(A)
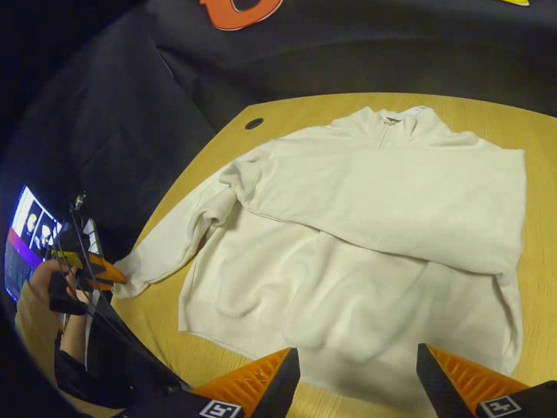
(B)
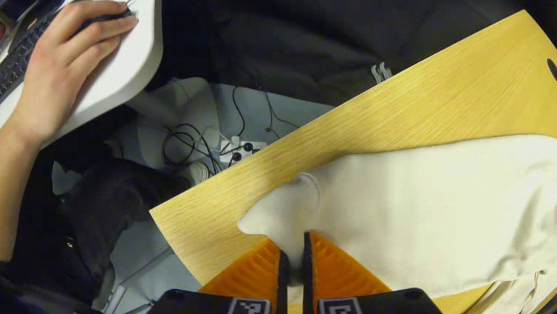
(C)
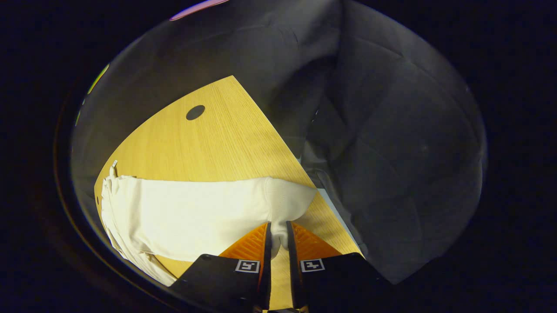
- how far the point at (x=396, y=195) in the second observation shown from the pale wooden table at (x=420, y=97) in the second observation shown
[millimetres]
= 97
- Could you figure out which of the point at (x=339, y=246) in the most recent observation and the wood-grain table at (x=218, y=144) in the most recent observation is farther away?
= wood-grain table at (x=218, y=144) in the most recent observation
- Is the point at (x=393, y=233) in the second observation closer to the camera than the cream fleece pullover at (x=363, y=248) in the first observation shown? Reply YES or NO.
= YES.
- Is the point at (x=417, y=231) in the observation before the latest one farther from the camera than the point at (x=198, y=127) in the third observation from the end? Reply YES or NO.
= NO.
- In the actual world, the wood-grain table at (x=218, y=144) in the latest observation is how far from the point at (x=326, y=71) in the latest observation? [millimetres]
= 453
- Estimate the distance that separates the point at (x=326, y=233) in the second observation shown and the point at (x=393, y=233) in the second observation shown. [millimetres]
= 49
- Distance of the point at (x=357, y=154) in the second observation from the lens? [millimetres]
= 159
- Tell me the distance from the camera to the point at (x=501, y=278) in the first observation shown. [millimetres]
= 153
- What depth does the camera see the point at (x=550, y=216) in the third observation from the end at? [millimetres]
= 172
